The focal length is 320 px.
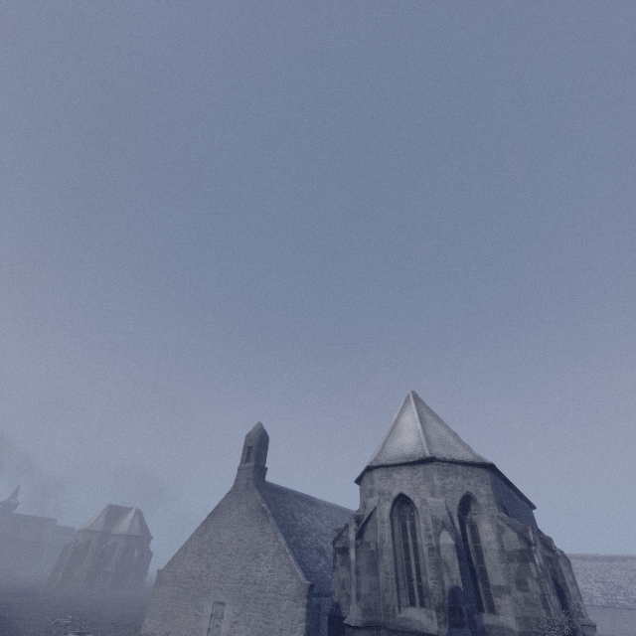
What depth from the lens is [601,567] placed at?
48625 millimetres

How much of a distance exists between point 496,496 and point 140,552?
68910 mm

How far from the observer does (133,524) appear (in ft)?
196

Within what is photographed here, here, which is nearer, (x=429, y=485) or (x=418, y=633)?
(x=418, y=633)

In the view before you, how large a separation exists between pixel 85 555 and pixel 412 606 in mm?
68739

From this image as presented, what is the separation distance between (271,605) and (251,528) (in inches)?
173

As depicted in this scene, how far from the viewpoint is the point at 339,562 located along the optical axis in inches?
572

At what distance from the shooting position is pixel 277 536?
19.0 meters

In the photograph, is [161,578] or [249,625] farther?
[161,578]

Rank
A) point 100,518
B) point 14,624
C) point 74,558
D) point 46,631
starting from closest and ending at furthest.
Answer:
point 46,631 → point 14,624 → point 74,558 → point 100,518

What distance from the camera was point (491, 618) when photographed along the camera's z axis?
10.7 m

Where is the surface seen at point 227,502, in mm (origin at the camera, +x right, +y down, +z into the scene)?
(-6590, 13360, 23047)

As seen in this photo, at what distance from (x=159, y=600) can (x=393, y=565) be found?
19257 millimetres

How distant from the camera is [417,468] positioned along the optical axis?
44.0 ft

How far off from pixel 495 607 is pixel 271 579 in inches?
468

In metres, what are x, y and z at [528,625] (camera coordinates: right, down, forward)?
(6.90, 10.10, 10.45)

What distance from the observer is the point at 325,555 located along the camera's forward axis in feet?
68.7

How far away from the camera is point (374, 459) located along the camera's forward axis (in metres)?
14.8

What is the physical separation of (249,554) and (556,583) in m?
15.8

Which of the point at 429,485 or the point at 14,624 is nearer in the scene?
the point at 429,485

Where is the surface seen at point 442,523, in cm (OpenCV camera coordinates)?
(433, 712, 1103)

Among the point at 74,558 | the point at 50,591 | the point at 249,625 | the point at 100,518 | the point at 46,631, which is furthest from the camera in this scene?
the point at 100,518

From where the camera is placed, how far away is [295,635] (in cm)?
1530
